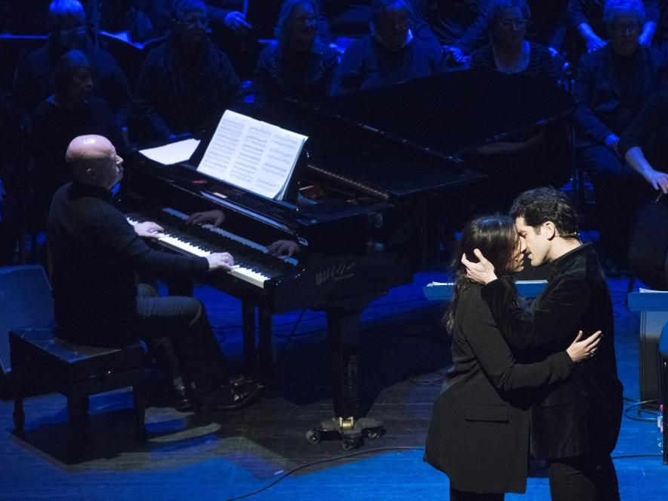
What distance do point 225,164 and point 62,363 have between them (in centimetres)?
142

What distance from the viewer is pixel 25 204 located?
14.1m

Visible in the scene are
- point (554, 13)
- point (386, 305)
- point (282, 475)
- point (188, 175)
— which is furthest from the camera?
point (554, 13)

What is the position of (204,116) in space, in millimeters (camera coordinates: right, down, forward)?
(-840, -869, 14216)

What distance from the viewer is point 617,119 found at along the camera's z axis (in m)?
14.1

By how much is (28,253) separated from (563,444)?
29.4 ft

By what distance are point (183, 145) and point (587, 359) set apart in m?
5.39

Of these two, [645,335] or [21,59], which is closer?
[645,335]

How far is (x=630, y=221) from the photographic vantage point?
1375 centimetres

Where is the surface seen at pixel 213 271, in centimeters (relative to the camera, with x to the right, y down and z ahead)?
(-53, 9, 967)

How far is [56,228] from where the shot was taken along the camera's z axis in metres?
9.58

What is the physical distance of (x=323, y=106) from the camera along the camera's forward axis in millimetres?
11454

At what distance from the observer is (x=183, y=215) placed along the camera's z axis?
420 inches

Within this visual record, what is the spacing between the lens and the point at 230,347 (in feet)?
40.5

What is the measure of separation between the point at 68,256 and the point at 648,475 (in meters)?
2.65

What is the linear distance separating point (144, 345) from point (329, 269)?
44.4 inches

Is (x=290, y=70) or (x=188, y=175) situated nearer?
(x=188, y=175)

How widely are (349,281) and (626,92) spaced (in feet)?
17.0

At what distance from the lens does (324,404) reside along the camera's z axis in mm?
10657

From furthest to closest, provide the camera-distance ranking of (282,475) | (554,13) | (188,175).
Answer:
(554,13), (188,175), (282,475)

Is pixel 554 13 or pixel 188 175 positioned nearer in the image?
pixel 188 175

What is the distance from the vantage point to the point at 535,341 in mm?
6383

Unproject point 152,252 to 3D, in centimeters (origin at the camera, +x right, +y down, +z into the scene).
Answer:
(-79, 1, 951)
